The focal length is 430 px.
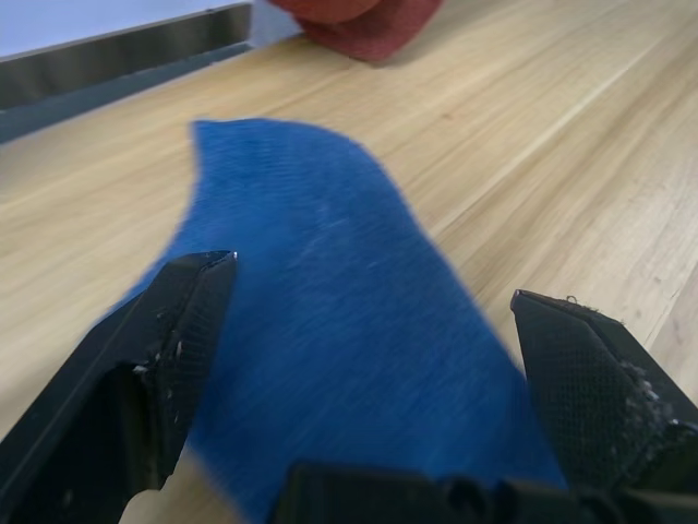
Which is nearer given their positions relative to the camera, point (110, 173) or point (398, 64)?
point (110, 173)

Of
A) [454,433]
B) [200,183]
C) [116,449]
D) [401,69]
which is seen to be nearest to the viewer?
[116,449]

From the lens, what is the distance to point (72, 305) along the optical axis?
0.394ft

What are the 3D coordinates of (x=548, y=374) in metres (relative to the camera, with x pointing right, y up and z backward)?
(0.042, -0.023, -0.090)

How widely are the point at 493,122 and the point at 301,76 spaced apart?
94mm

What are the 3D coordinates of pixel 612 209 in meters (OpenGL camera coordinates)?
(0.110, 0.023, -0.178)

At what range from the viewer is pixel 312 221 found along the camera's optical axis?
5.10 inches

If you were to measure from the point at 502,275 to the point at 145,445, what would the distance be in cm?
12.0

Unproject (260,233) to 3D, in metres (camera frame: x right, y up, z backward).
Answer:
(-0.026, 0.009, -0.124)

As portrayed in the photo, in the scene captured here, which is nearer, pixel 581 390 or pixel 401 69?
pixel 581 390

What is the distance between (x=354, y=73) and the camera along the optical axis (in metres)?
0.21

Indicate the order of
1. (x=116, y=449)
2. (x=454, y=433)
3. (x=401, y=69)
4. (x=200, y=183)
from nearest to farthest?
(x=116, y=449)
(x=454, y=433)
(x=200, y=183)
(x=401, y=69)

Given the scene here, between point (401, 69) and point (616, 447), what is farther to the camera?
point (401, 69)

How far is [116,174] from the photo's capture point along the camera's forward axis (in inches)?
5.82

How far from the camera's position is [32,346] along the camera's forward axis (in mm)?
112

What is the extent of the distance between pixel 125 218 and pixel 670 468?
5.83 inches

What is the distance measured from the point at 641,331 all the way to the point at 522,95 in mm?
135

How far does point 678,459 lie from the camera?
6.1 cm

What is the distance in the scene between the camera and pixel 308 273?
0.386ft

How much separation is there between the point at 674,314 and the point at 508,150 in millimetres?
92

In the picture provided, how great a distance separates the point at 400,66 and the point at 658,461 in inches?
8.16

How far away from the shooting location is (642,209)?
0.18 meters

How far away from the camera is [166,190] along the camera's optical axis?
14.5 cm
